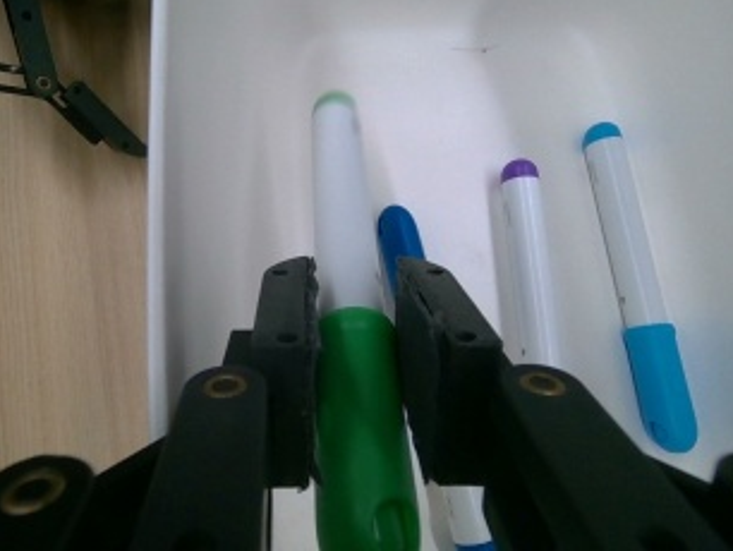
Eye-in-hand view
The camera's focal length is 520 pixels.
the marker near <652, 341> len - 13.2cm
